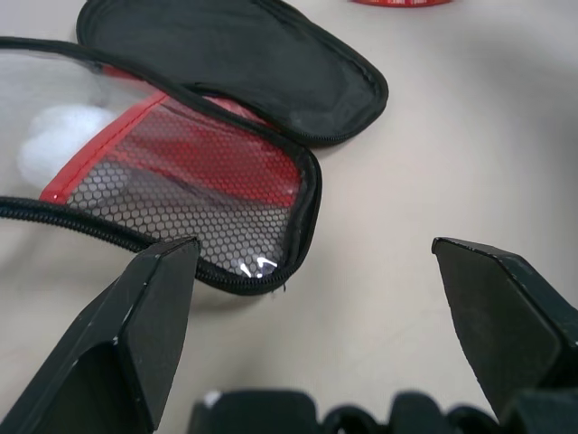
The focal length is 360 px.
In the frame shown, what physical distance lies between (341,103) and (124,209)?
0.156m

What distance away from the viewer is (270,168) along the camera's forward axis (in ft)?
0.686

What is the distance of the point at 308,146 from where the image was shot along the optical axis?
21.9 cm

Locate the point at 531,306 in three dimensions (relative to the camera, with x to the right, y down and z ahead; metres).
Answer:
(0.044, 0.016, 0.064)

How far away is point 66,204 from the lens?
149 millimetres

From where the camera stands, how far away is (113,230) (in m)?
0.140

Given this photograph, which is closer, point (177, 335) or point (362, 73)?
point (177, 335)

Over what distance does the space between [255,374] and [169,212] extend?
0.080 metres

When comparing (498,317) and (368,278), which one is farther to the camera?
(368,278)

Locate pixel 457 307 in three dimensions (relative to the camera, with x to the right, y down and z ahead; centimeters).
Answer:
(4.3, 2.3, 9.0)

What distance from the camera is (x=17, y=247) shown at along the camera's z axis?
0.178 metres

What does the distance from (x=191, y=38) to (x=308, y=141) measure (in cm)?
14.1

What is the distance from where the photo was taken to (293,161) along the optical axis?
21.5 cm

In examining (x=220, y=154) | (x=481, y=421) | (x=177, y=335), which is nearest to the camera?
(x=481, y=421)

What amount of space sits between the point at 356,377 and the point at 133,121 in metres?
0.172

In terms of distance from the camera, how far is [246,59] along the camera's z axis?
0.264m

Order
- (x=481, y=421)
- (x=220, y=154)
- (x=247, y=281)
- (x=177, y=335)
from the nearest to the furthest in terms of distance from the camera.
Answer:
(x=481, y=421) → (x=177, y=335) → (x=247, y=281) → (x=220, y=154)

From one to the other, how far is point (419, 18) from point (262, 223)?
277mm

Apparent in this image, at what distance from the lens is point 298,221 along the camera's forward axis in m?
0.185

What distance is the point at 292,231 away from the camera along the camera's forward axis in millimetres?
182

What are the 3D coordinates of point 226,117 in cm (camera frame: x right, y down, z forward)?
(-3.8, -6.1, 21.8)

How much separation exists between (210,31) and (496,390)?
29.8 cm

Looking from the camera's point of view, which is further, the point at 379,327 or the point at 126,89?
the point at 126,89
